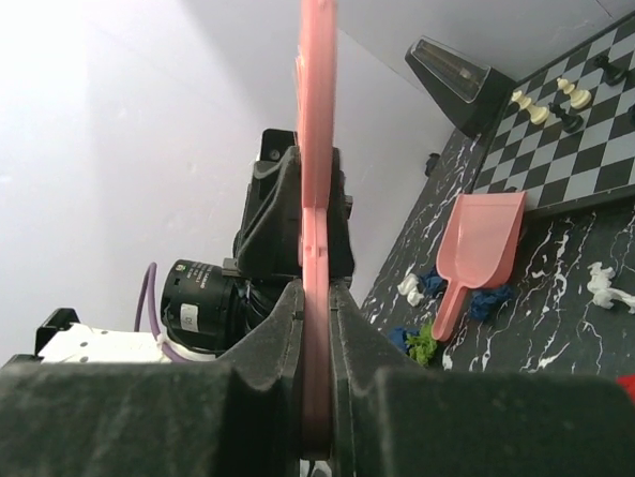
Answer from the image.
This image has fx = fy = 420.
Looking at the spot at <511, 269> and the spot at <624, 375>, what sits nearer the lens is the spot at <624, 375>.
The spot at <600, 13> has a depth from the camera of 583 mm.
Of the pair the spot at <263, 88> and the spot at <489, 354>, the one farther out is the spot at <263, 88>.
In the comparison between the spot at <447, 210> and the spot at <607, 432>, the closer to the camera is the spot at <607, 432>.
